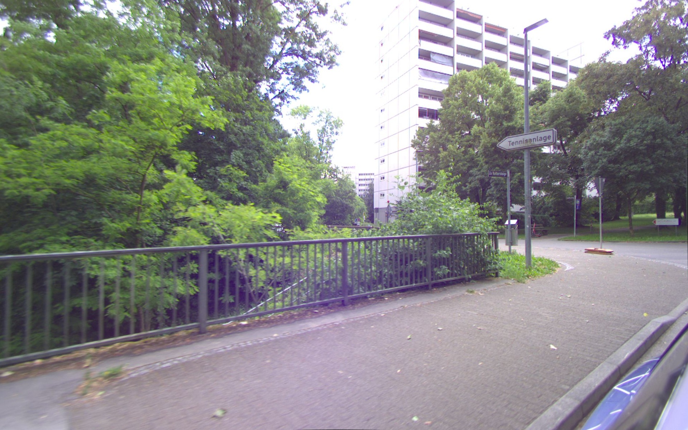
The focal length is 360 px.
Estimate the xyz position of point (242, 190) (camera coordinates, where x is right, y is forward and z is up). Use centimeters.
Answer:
(-378, 1389, 78)

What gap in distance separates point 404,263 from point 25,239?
9.61 meters

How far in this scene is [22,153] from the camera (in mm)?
8455

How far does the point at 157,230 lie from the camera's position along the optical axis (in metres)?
10.4

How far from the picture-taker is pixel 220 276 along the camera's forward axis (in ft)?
39.8

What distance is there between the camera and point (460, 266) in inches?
287

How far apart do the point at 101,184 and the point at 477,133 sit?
113 feet

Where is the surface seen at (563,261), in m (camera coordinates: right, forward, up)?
(6.36, 10.09, -1.38)

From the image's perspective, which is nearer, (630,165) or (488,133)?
(630,165)

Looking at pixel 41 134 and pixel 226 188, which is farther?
pixel 226 188

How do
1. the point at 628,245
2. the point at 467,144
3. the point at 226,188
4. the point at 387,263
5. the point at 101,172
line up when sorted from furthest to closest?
the point at 467,144 → the point at 628,245 → the point at 226,188 → the point at 101,172 → the point at 387,263

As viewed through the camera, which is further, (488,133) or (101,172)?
(488,133)

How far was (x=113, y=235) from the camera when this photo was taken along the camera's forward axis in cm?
945

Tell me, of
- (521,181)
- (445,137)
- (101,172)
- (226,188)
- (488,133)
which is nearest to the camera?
(101,172)

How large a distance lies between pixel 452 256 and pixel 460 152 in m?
29.0

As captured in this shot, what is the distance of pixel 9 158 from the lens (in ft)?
27.8

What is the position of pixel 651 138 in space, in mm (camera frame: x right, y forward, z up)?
(18880, 21520, 4196)

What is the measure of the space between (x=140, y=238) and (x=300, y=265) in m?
6.07

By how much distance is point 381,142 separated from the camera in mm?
56979

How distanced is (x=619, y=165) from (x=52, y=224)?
29.5m

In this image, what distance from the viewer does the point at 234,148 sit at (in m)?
14.7

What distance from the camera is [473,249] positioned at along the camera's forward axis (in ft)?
24.5

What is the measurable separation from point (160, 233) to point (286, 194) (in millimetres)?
4455
